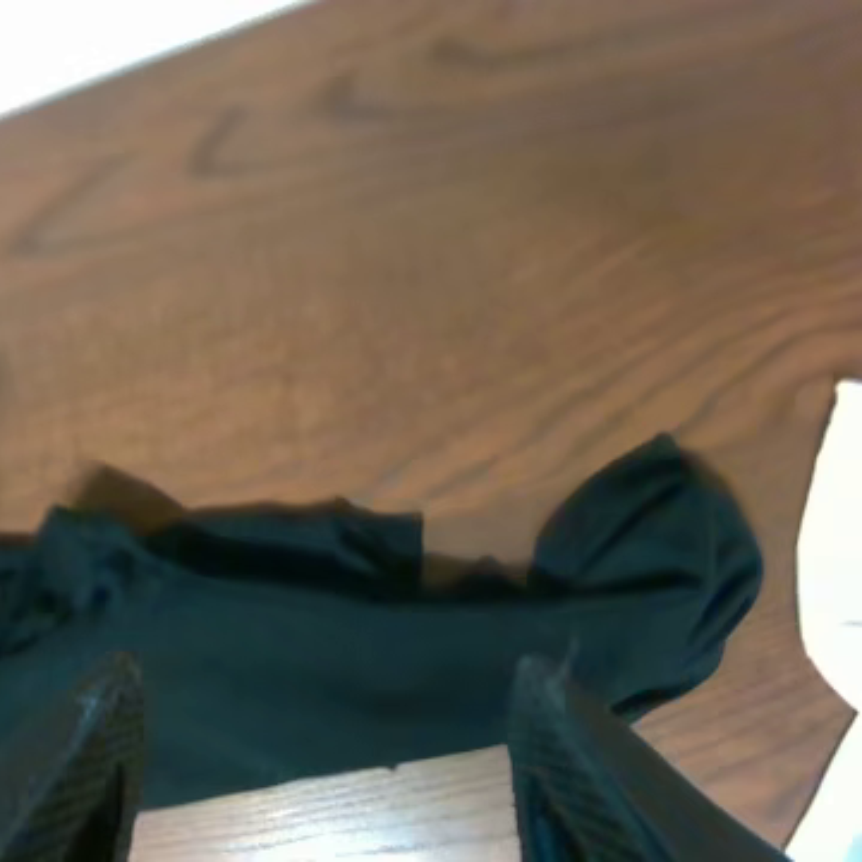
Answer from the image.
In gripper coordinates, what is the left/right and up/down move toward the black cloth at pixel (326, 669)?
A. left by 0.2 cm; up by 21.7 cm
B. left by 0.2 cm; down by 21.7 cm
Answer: B. left by 0.2 cm; down by 21.7 cm
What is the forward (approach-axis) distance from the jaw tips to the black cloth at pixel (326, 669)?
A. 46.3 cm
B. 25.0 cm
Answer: B. 25.0 cm
